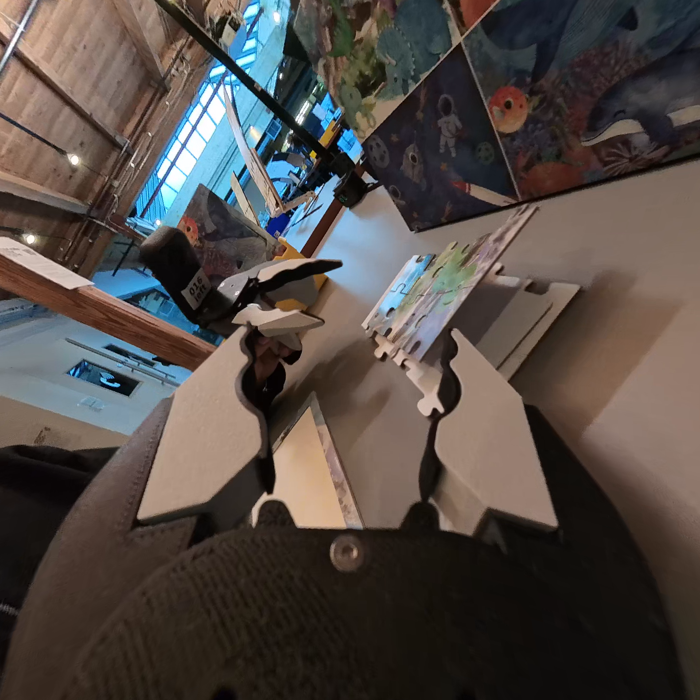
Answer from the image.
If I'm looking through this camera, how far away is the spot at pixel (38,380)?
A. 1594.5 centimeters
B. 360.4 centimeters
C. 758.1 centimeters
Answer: B.
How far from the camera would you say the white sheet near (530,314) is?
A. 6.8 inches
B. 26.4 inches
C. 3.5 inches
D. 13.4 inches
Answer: A.
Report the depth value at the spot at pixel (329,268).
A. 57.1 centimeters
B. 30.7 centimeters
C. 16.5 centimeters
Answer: B.
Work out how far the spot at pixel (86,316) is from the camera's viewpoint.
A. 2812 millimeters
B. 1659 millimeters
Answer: B.
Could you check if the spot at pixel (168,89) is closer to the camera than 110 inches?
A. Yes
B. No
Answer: B.
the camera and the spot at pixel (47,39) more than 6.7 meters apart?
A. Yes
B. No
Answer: B.
